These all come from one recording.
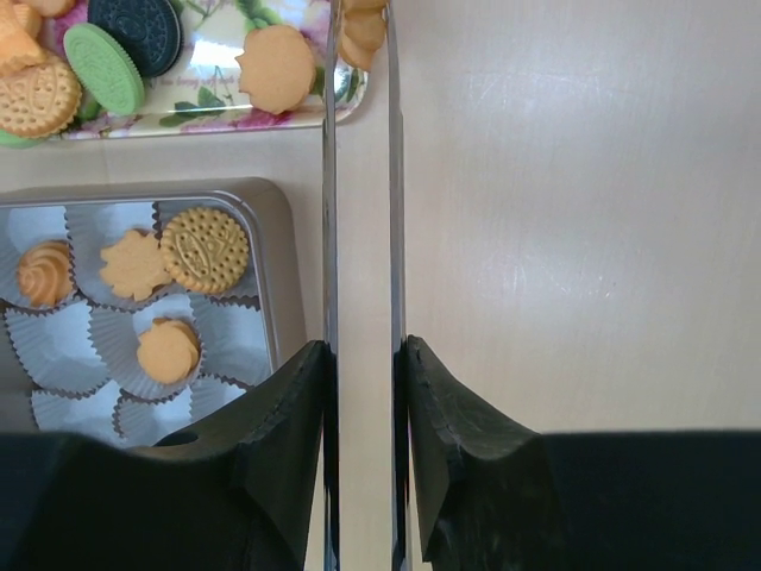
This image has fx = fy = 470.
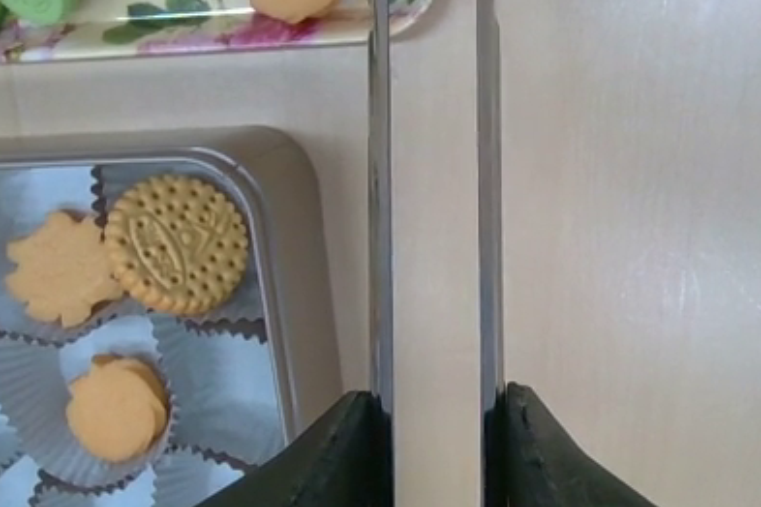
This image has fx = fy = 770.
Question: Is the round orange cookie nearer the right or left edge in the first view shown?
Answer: Left

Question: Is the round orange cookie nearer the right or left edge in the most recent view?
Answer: Left

